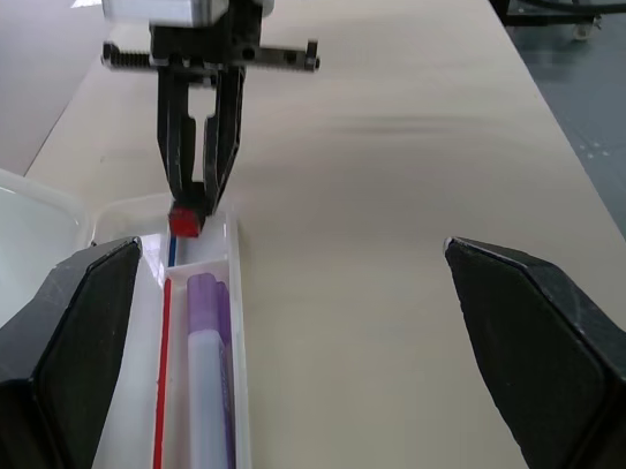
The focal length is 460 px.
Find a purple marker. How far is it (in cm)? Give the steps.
Pixel: (209, 401)
Endpoints: (189, 381), (227, 380)
Size in the image = √((227 − 189)² + (381 − 380)²) = 38 px
Physical size ≈ 1.8 cm
Distance = focal length × physical size / size in the image = 460 × 1.8 / 38 = 21.8 cm
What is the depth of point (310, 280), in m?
0.248
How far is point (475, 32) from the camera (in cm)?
39.4
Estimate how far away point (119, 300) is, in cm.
8.9
